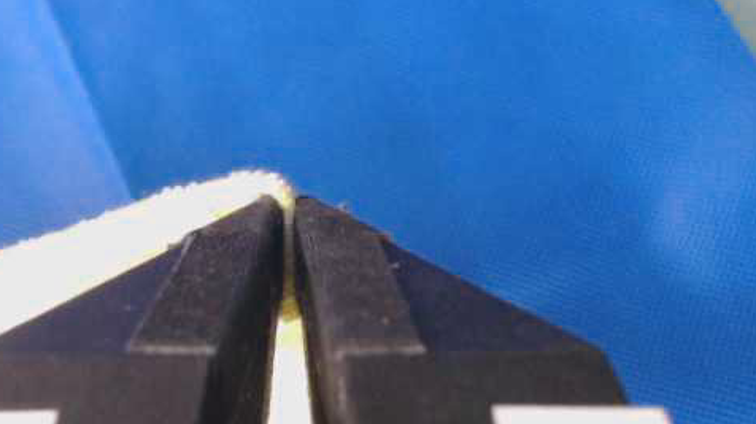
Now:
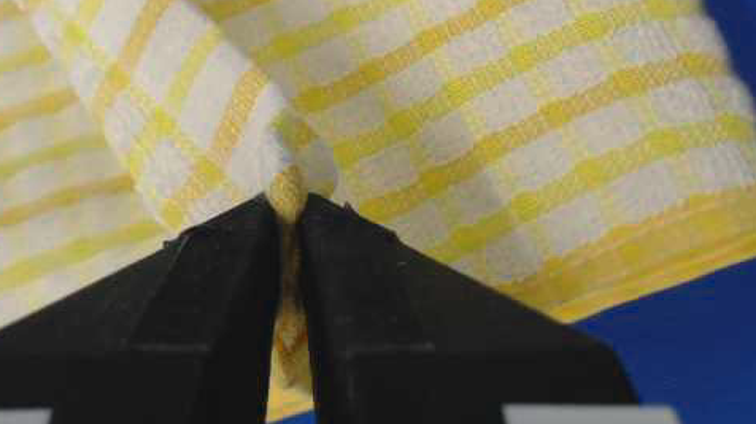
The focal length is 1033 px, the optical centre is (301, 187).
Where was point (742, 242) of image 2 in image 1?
out of view
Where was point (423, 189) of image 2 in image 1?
out of view
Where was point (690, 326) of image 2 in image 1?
out of view
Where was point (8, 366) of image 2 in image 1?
on the gripper
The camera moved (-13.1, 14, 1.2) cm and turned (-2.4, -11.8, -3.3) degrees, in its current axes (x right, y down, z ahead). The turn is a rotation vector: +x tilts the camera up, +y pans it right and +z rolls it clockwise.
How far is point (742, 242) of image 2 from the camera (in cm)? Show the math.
In image 1: out of view, so can't triangulate
Depth by eye ≈ 19.2 cm
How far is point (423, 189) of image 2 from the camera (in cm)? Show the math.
In image 1: out of view, so can't triangulate
Depth by eye ≈ 20.3 cm
